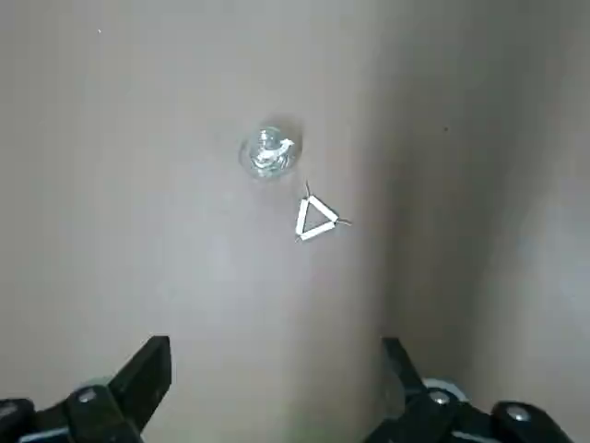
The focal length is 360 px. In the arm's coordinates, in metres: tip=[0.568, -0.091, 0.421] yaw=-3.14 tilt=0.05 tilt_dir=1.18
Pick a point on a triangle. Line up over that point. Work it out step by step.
Triangle: pixel (304, 217)
Going straight down, the gripper lands at: (300, 212)
Error right in the picture: about 0.007 m
Error up in the picture: about -0.007 m
Picture right, in the arm's axes = (cos(yaw), sin(yaw)) = (cos(-3.14), sin(-3.14)) = (-1.000, -0.002)
Picture up, in the arm's axes = (-sin(yaw), cos(yaw)) = (0.002, -1.000)
Move = error right * picture right + error up * picture up = 0.007 * (-1.000, -0.002) + (-0.007) * (0.002, -1.000) = (-0.007, 0.007) m
New position = tip + move = (0.568, -0.091) + (-0.007, 0.007) = (0.561, -0.084) m
Length of the move = sqrt((-0.007)^2 + 0.007^2) = 0.010 m
Already lined up (within 0.02 m)? 0.010 < 0.02, so yes
